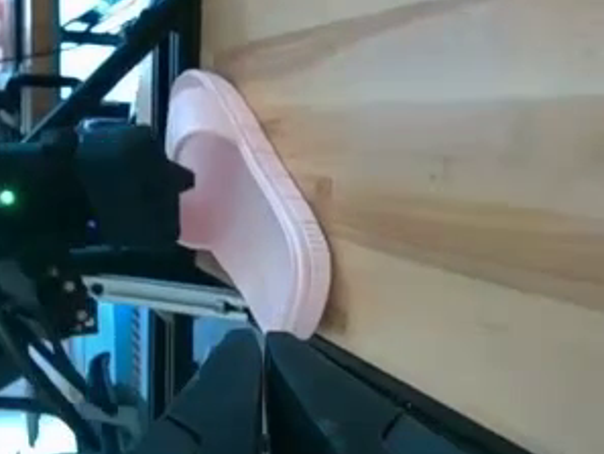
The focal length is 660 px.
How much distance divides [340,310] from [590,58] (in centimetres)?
19.4

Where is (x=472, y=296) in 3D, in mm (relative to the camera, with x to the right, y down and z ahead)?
(74, 31, 304)

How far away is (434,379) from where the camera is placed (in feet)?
1.07

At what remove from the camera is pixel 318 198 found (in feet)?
1.35

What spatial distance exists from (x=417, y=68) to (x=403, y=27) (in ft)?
0.08

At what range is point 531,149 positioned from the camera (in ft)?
0.90

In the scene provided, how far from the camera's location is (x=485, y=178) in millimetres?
296

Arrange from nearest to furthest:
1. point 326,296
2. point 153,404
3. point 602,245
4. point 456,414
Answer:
point 602,245 < point 456,414 < point 326,296 < point 153,404

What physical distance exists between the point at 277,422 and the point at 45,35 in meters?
1.49

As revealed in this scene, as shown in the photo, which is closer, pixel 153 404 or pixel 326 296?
pixel 326 296

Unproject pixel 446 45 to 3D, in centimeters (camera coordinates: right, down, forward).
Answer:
(6.4, -8.2, 31.5)

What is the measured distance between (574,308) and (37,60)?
1366 mm

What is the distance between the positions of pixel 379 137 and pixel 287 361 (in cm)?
27.8

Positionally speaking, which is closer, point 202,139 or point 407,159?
point 407,159

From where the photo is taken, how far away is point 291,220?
0.40 m

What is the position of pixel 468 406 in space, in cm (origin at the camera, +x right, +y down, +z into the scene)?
(7.3, 8.0, 30.6)

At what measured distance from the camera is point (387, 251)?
0.35m

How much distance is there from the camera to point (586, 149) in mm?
255

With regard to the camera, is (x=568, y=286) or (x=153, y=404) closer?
(x=568, y=286)

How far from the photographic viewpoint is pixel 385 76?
35.3 centimetres

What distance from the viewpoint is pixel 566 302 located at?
10.36 inches

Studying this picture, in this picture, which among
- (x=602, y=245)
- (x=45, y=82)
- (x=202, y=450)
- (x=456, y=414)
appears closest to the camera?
(x=202, y=450)

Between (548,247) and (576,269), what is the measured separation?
0.01 metres
